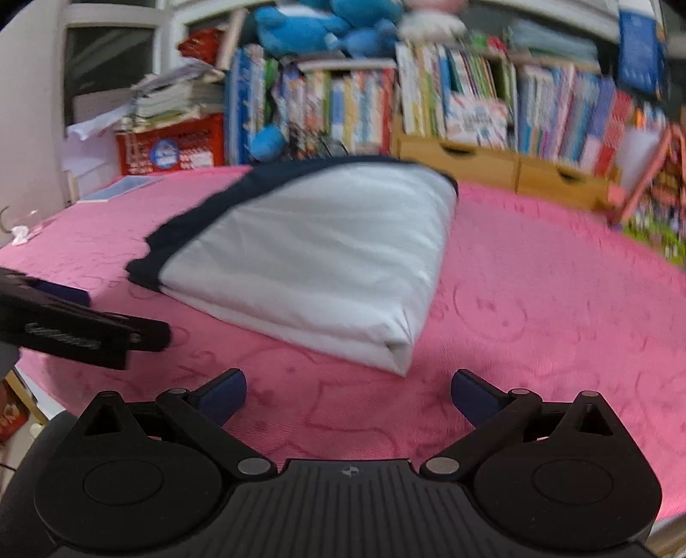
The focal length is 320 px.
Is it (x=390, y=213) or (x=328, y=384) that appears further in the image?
(x=390, y=213)

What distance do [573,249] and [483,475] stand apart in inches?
15.41

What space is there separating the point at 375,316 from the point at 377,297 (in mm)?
14

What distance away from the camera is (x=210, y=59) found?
525 mm

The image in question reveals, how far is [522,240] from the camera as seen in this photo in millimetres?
342

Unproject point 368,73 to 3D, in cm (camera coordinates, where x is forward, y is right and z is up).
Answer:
(52.7, 3.9, 43.9)

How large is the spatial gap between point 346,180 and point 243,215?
10.6cm

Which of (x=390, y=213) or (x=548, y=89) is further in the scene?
(x=548, y=89)

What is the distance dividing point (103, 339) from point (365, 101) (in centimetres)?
62.3

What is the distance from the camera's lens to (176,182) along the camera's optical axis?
0.571m

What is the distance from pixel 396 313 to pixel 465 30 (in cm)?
67.8

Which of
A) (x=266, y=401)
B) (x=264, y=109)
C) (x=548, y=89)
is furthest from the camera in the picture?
(x=264, y=109)

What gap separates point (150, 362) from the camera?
0.161 metres

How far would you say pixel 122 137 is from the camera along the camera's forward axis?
0.614 meters

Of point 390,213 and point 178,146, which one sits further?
point 178,146

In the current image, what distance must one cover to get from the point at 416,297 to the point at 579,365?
12.1cm

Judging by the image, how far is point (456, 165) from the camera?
0.546 meters

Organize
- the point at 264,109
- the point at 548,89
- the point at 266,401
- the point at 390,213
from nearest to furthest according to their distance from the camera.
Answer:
the point at 266,401 < the point at 390,213 < the point at 548,89 < the point at 264,109

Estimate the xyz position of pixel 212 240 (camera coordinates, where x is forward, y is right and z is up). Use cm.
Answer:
(22.8, -10.4, 4.2)

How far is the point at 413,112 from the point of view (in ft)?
1.897

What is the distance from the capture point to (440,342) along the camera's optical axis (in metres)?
0.188

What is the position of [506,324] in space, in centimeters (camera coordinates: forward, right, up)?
(20.5, 10.9, -2.0)

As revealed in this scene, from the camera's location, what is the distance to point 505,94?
50.0 centimetres
